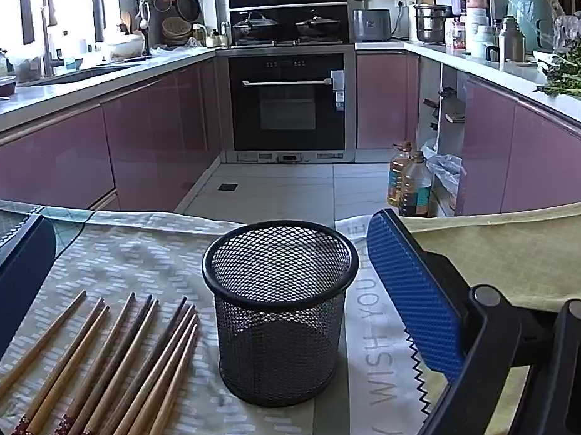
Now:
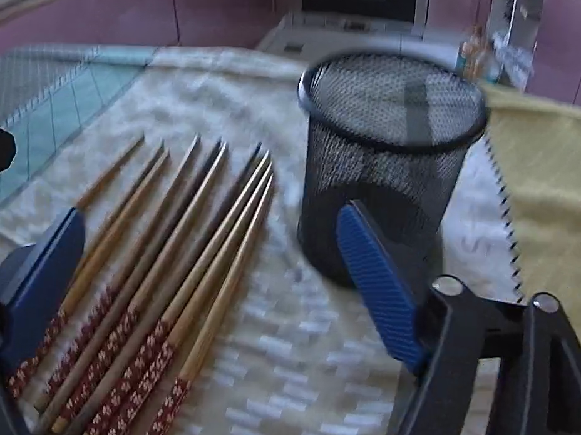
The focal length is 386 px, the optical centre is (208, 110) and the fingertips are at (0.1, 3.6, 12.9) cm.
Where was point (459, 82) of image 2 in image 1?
[337, 238]
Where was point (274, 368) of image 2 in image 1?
out of view
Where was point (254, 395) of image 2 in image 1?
out of view
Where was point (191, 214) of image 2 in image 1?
[129, 358]
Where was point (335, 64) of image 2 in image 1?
[233, 236]
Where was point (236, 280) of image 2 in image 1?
[169, 406]
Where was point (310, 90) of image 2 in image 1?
[210, 266]
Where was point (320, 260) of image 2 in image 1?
[238, 387]
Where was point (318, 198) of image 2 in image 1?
[227, 342]
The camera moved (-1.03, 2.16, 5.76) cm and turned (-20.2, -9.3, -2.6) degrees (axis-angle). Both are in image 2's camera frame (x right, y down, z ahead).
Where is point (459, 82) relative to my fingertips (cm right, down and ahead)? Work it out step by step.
In image 1: (337, 238)
Lens distortion: too large to triangulate
Depth by eye ≈ 16.2 cm
Right of the camera ≈ 12.5 cm
Down from the camera ≈ -1.4 cm
From the fingertips = (right, down, depth) - fingertips = (12.5, -1.4, 16.2) - (0.1, 3.6, 12.9) = (12.4, -5.0, 3.3) cm
If I closed now, would that point be between the fingertips? no
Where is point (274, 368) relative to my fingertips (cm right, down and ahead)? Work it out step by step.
In image 1: out of view, so can't triangulate
Depth by eye ≈ 14.5 cm
Right of the camera ≈ 3.0 cm
Down from the camera ≈ 11.8 cm
From the fingertips = (right, down, depth) - fingertips = (3.0, 11.8, 14.5) - (0.1, 3.6, 12.9) = (2.9, 8.2, 1.6) cm
If I closed now, would that point be between the fingertips? no
